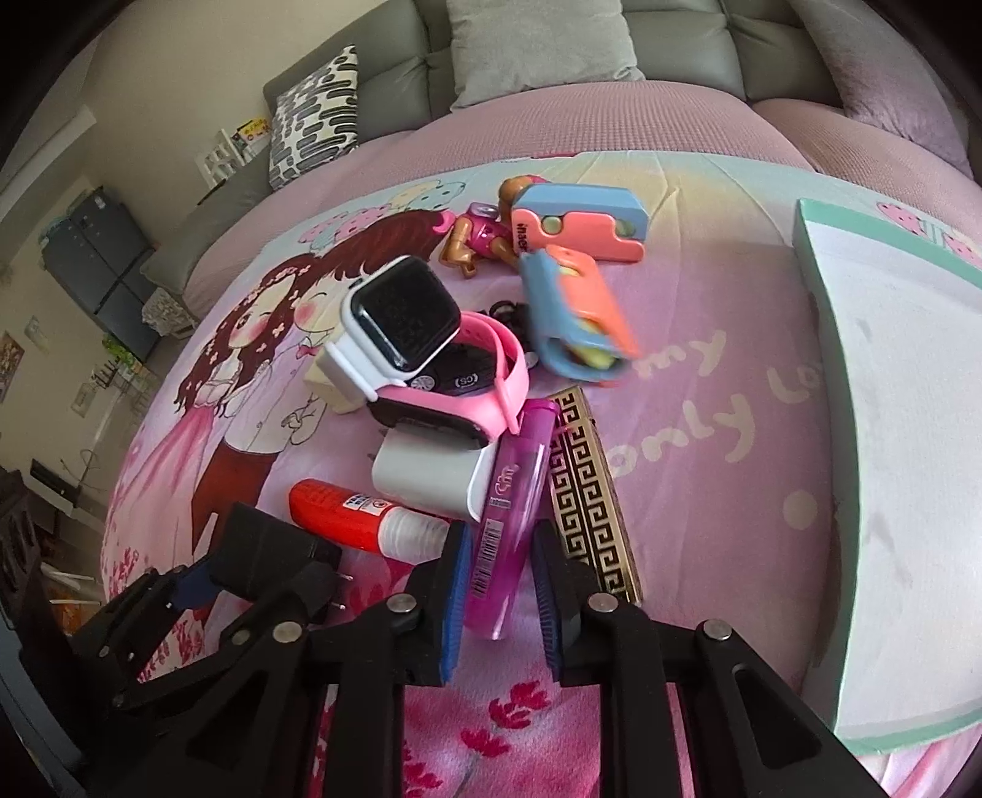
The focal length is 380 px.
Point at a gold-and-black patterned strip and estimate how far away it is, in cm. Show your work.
Position in the image: (588, 504)
Endpoints: (553, 510), (615, 492)
Span in pixels = √((615 - 553)² + (510 - 492)²) = 65 px
Actual span ≈ 2.1 cm
Distance from the camera = focal length · actual span / span in pixels = 380 · 2.1 / 65 = 12.3 cm
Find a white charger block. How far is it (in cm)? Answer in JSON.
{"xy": [428, 476], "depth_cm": 12.4}
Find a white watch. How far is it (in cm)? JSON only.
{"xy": [393, 336], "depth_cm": 10.8}
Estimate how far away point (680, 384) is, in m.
0.14
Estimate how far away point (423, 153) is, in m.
0.45
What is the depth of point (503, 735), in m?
0.09
